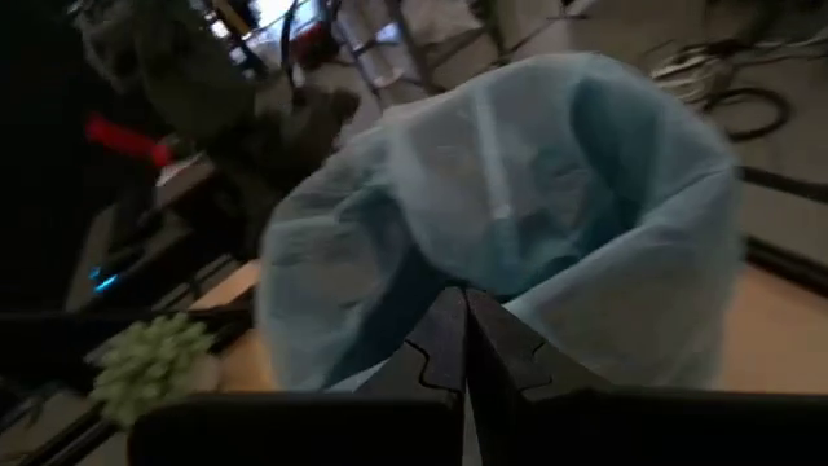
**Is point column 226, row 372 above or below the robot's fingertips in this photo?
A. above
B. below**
B

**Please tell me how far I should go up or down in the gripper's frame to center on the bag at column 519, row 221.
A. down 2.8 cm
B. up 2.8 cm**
A

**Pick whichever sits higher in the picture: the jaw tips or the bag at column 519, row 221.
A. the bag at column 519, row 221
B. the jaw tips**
A

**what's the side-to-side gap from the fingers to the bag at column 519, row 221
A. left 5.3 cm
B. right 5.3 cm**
B

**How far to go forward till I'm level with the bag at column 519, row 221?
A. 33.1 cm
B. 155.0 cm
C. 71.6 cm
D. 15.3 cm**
D

